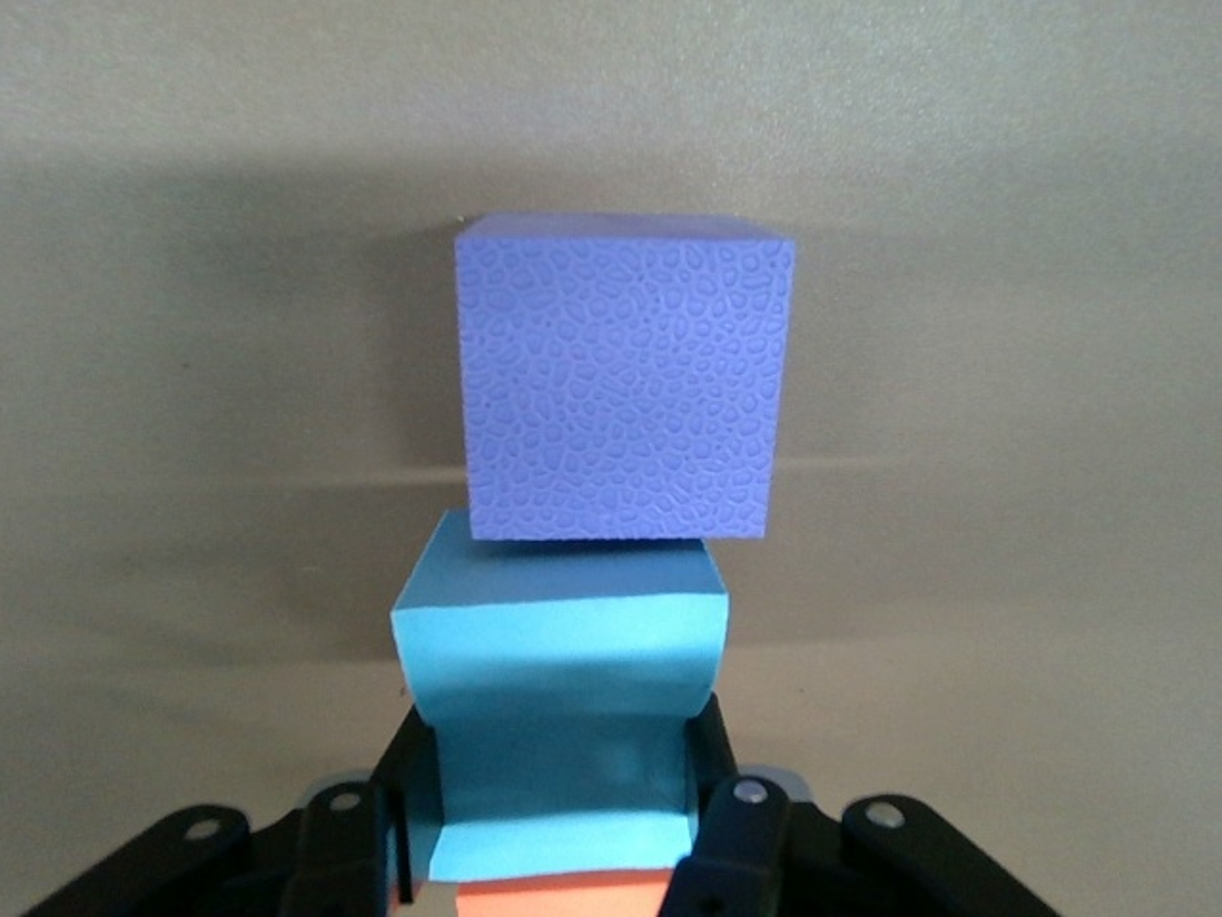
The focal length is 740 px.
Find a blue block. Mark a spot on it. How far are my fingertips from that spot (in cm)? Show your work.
Where the fingertips would meet: at (567, 730), depth ≈ 16.4 cm
Blue block: at (562, 660), depth ≈ 13.5 cm
Forward = object depth - fingertip depth = 13.5 - 16.4 = -2.9 cm
Right of the fingertips ≈ 0.1 cm
Down from the fingertips ≈ -2.3 cm
Distance = √(forward² + right² + down²) = √((-2.9)² + 0.1² + (-2.3)²) = 3.7 cm
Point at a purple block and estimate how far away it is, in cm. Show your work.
Location: (621, 335)
Edge pixels: (463, 377), (779, 377)
Size in the image = 779 - 463 = 316 px
Physical size ≈ 5.6 cm
Distance from the camera = focal length × physical size / size in the image = 740 × 5.6 / 316 = 13.1 cm
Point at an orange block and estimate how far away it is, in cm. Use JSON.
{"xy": [638, 889], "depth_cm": 20.1}
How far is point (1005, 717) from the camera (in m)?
0.259
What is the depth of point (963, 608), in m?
0.240
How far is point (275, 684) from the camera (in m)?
0.240
